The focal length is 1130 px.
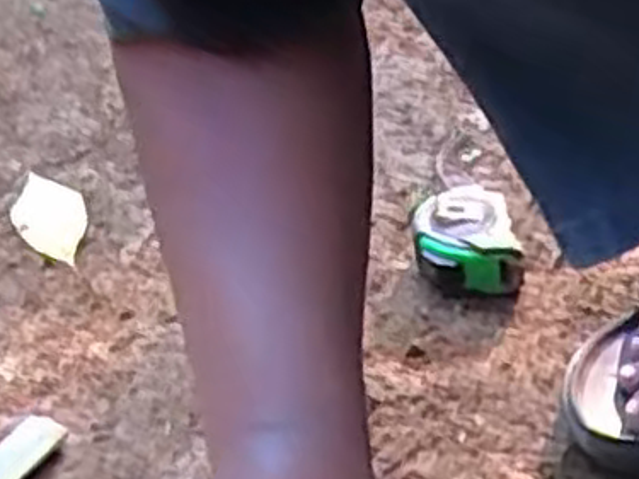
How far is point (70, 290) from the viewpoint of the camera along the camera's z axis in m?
0.799

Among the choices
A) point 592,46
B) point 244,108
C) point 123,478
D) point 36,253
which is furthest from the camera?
point 36,253

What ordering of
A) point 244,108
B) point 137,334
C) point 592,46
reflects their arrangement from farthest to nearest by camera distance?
point 137,334
point 592,46
point 244,108

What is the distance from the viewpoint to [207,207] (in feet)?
1.417

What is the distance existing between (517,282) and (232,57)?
13.62 inches

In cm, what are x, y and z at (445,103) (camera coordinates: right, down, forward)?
(10.5, -11.3, 93.3)

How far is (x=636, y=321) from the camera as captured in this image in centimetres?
64.4

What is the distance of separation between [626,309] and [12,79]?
63.6cm

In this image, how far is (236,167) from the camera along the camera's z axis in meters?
0.429

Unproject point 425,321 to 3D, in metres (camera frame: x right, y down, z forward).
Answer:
(0.066, 0.051, 0.708)

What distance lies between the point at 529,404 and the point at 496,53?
204mm

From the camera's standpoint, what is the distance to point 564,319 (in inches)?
27.07

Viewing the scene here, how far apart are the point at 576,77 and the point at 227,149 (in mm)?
209

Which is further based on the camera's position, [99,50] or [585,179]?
[99,50]

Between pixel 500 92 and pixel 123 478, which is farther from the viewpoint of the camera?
pixel 123 478

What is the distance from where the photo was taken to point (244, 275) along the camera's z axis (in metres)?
0.425

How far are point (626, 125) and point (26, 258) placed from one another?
46.3cm

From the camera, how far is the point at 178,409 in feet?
2.193

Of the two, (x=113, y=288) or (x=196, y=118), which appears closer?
(x=196, y=118)

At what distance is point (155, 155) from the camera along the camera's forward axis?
17.51 inches

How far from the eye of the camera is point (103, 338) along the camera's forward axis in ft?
2.447

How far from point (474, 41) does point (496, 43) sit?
0.44 inches

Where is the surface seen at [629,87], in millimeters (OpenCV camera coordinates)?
(154, -76, 549)
